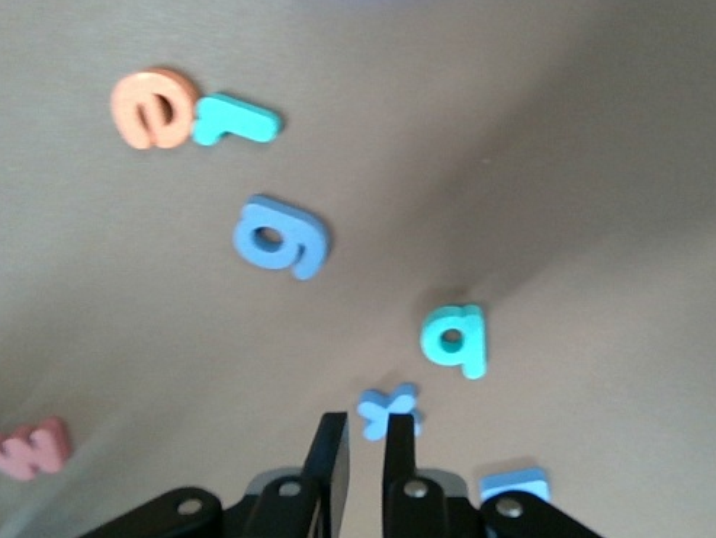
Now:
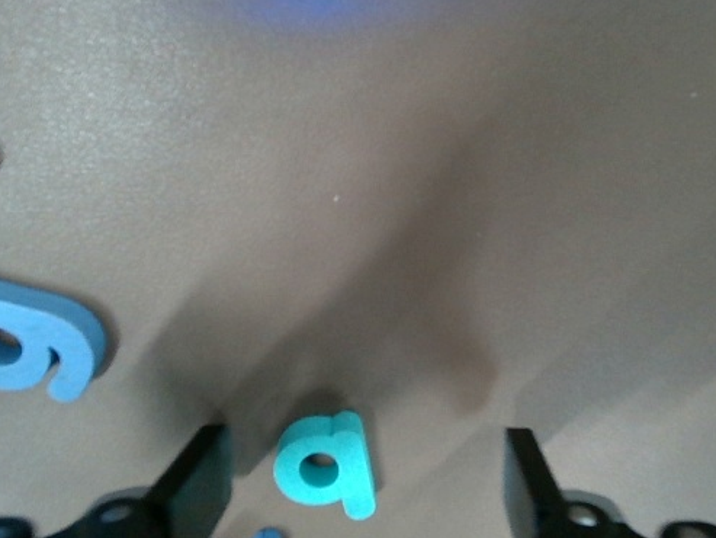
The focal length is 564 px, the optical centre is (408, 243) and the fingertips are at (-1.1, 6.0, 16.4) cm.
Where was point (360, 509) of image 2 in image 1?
[474, 372]
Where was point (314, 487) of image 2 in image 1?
[445, 353]
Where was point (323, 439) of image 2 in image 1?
[457, 319]
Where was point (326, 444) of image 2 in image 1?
[458, 323]
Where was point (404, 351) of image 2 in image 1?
[515, 264]
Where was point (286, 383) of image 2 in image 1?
[436, 280]
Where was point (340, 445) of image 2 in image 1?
[467, 325]
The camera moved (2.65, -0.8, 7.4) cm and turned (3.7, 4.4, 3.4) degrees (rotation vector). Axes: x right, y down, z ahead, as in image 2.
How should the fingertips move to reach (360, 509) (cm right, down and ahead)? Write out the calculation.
In image 1: (474, 372)
Lens distortion: small
With the camera's turn undone = (474, 372) rotated by (-3.7, -4.4, -3.4) degrees = (440, 407)
Disparity in y = 407 − 509 = -102 px
Pixels from centre = 407 − 243 = 164 px
Depth = (focal length × move down − pixels from centre × move ahead) / disparity = (564 × (-0.8) − 164 × 7.4) / (-102) = (-451.2 − 1213.6) / (-102) = -1664.8 / (-102) = 16.3 cm
Right of the camera = (x − centre x) × depth / focal length = (360 − 408) × 16.3 / 564 = -1.4 cm
Down from the camera = (y − centre y) × depth / focal length = (509 − 243) × 16.3 / 564 = 7.7 cm
Offset = (right, down, depth) − fingertips = (-1.4, 7.7, 16.3) − (-1.1, 6.0, 16.4) = (-0.3, 1.7, -0.1) cm
Would closing now pinch that exact spot? maybe
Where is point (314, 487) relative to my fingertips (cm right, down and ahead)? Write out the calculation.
In image 1: (445, 353)
Lens distortion: small
With the camera's turn undone = (445, 353) rotated by (-3.7, -4.4, -3.4) degrees = (409, 390)
Disparity in y = 390 − 487 = -97 px
Pixels from centre = 390 − 243 = 147 px
Depth = (focal length × move down − pixels from centre × move ahead) / disparity = (564 × (-0.8) − 147 × 7.4) / (-97) = (-451.2 − 1087.8) / (-97) = -1539 / (-97) = 15.9 cm
Right of the camera = (x − centre x) × depth / focal length = (314 − 408) × 15.9 / 564 = -2.7 cm
Down from the camera = (y − centre y) × depth / focal length = (487 − 243) × 15.9 / 564 = 6.9 cm
Offset = (right, down, depth) − fingertips = (-2.7, 6.9, 15.9) − (-1.1, 6.0, 16.4) = (-1.6, 0.9, -0.5) cm
Would closing now pinch that exact spot? yes
